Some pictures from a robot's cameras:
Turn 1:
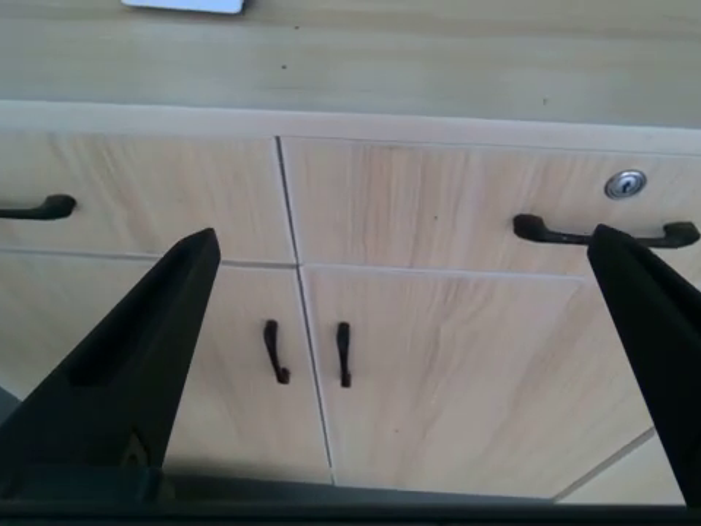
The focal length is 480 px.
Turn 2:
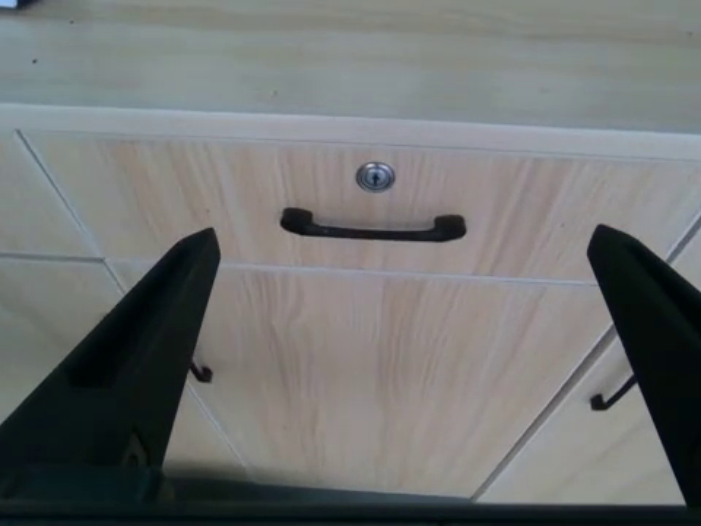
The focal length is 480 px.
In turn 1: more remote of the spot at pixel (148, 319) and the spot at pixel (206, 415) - The spot at pixel (206, 415)
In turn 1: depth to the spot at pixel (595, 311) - 14.2 inches
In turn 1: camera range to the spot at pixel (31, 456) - 2.6 inches
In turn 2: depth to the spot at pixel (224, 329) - 15.8 inches
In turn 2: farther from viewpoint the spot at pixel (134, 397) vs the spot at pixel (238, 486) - The spot at pixel (238, 486)
